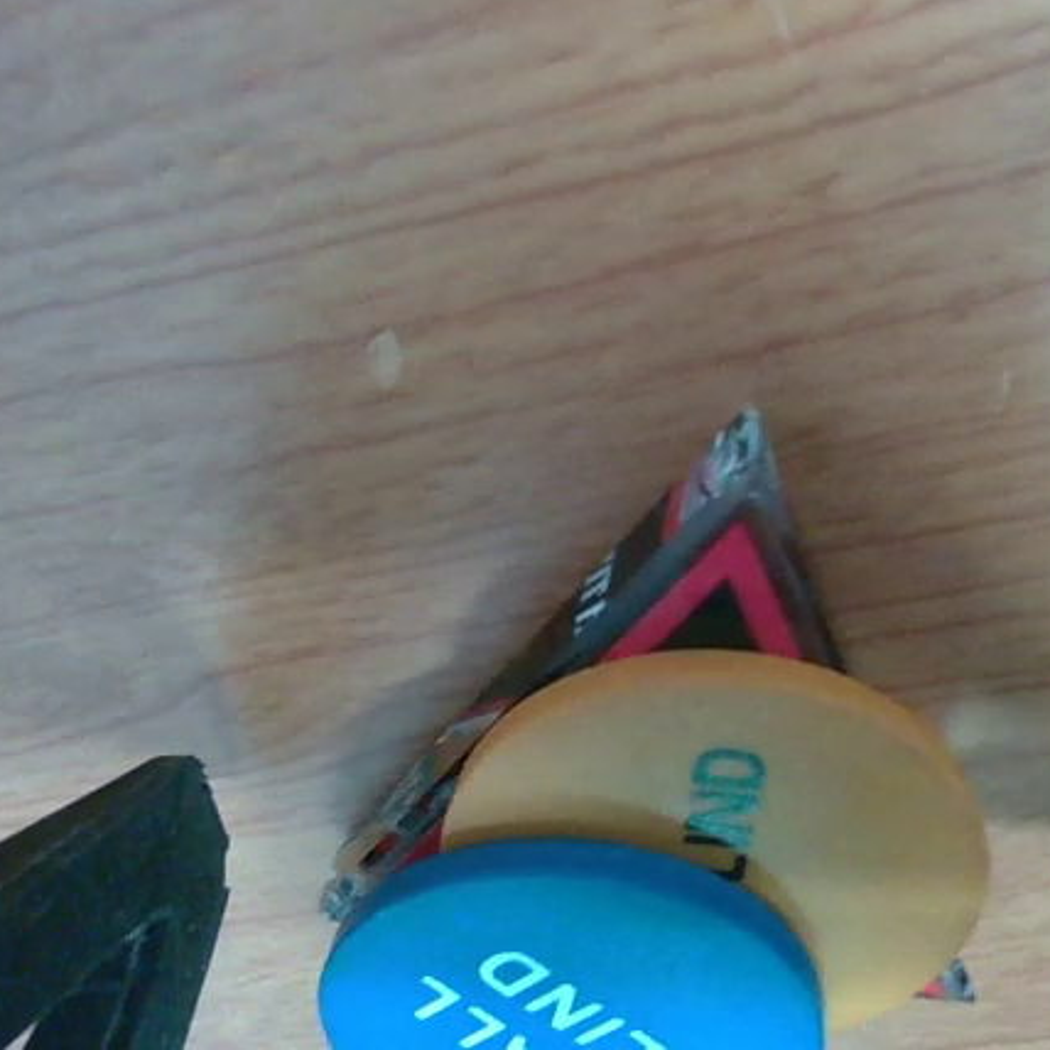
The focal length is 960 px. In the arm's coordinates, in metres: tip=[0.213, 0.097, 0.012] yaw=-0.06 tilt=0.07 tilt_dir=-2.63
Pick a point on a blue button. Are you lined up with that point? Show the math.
Blue button: pixel (548, 940)
Spot straight below the gripper: (655, 815)
Gap right in the image ≈ -0.009 m
Gap up in the image ≈ -0.001 m
Image right, in the arm's axes = (cos(yaw), sin(yaw)) = (cos(-0.06), sin(-0.06)) = (0.998, -0.060)
Image up, in the arm's axes = (-sin(yaw), cos(yaw)) = (0.060, 0.998)
Move = gap right × image right + gap up × image up = -0.009 × (0.998, -0.060) + (-0.001) × (0.060, 0.998) = (-0.009, 0.000) m
New position = tip + move = (0.213, 0.097) + (-0.009, 0.000) = (0.204, 0.097) m
Length of the move = √((-0.009)² + 0.000²) = 0.009 m
Lined up (within 0.02 m)? 0.009 < 0.02, so yes
